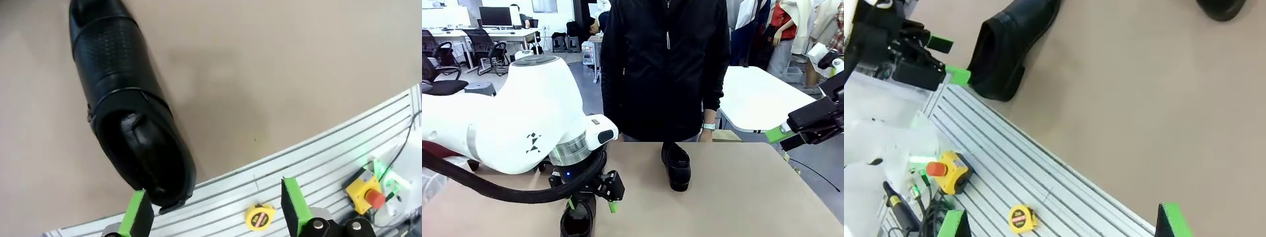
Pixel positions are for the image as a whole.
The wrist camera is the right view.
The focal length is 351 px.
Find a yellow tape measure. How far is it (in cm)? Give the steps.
Location: (1023, 219)
Opposite edges: (1016, 204), (1027, 231)
Span in pixels = √((1027 - 1016)² + (231 - 204)²) = 29 px
Physical span ≈ 6.1 cm
Depth = focal length · physical span / span in pixels = 351 · 6.1 / 29 = 73.8 cm
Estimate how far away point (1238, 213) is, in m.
0.386
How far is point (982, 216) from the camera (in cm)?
80.0
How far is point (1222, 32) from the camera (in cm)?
44.3
